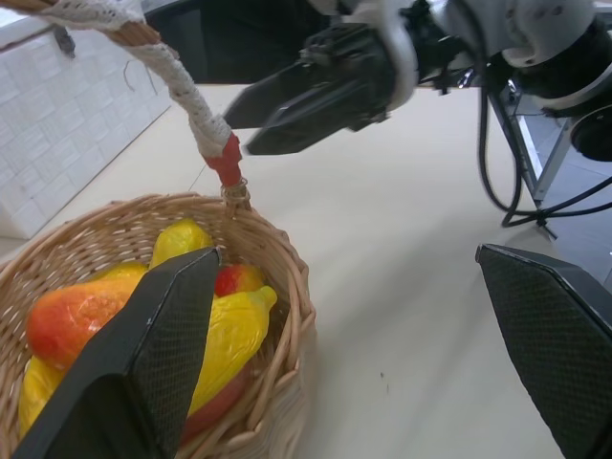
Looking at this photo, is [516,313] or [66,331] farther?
[66,331]

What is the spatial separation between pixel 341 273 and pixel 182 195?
0.503 feet

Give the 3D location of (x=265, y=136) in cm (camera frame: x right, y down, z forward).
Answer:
(-1.9, -4.5, 18.0)

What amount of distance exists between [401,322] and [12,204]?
1.367ft

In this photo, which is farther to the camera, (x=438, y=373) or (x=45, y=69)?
(x=45, y=69)

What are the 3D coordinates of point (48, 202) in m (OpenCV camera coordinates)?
(-0.303, -0.033, 0.438)

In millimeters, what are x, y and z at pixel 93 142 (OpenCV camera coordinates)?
(-275, -114, 483)

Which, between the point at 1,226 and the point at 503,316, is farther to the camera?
the point at 1,226

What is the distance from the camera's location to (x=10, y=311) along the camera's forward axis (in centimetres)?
23.9

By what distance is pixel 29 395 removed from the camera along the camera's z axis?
21.6 centimetres

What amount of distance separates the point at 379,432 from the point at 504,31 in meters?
0.263

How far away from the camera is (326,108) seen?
0.598ft

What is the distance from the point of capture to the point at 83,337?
0.218 m

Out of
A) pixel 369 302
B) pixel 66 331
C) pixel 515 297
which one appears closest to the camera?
pixel 515 297

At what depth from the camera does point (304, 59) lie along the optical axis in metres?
0.229

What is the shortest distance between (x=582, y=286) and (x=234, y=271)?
23.0 centimetres

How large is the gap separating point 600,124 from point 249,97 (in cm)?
24.5

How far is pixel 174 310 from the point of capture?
0.230 ft

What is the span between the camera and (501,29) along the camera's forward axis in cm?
22.6

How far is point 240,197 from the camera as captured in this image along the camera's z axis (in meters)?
0.253

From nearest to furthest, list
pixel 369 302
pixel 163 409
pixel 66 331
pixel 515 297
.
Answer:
pixel 163 409
pixel 515 297
pixel 66 331
pixel 369 302

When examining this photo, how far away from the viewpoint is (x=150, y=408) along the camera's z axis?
0.197ft

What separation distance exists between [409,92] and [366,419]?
20.7 centimetres
